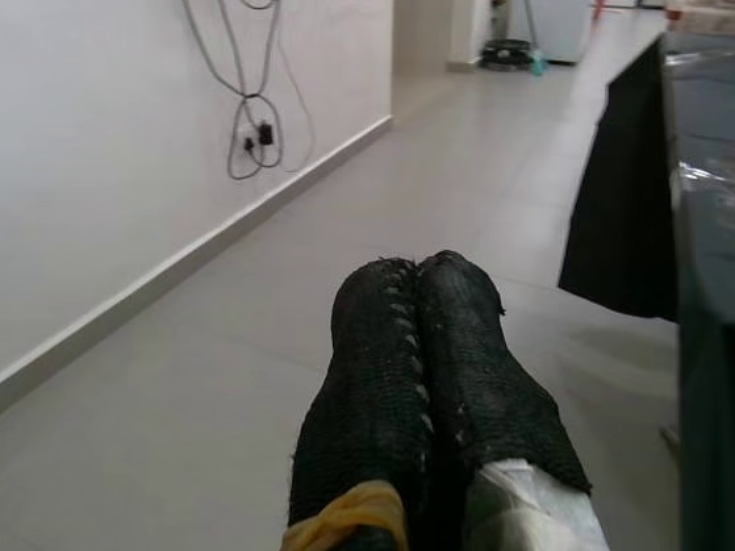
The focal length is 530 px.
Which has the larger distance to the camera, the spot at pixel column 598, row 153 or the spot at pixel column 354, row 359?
The spot at pixel column 598, row 153
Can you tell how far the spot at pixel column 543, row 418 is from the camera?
Approximately 6.4 centimeters
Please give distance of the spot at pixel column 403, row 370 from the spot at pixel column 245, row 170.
Approximately 152.5 centimeters
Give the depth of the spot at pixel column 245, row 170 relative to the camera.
Approximately 151.6 centimeters
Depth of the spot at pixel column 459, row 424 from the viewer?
Approximately 6.3 centimeters
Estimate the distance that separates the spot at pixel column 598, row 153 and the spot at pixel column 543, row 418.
Approximately 100.2 centimeters
